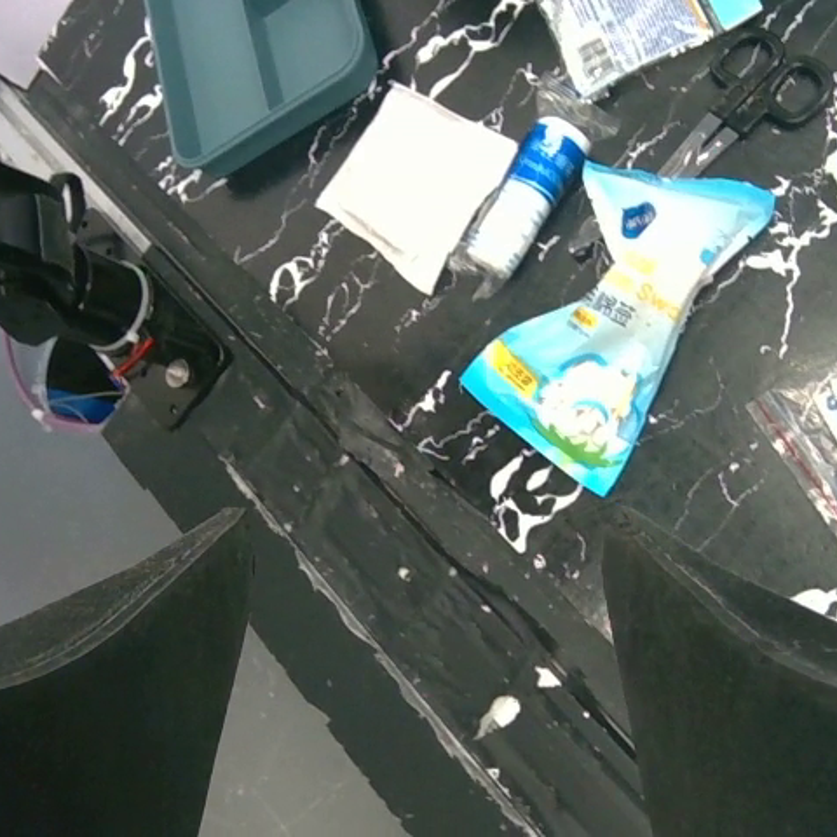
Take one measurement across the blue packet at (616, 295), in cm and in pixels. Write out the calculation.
Actual span ≈ 14.6 cm
Endpoints: (530, 443), (686, 178)
Apparent span = √((686 − 530)² + (443 − 178)²) = 308 px
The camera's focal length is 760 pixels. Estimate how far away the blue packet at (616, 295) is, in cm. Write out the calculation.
Distance = focal length × actual span / apparent span = 760 × 14.6 / 308 = 36.0 cm
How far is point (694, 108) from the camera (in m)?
0.391
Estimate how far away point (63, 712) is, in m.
0.073
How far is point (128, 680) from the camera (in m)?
0.088
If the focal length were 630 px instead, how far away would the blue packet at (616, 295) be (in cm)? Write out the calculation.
Distance = focal length × actual span / apparent span = 630 × 14.6 / 308 = 29.9 cm
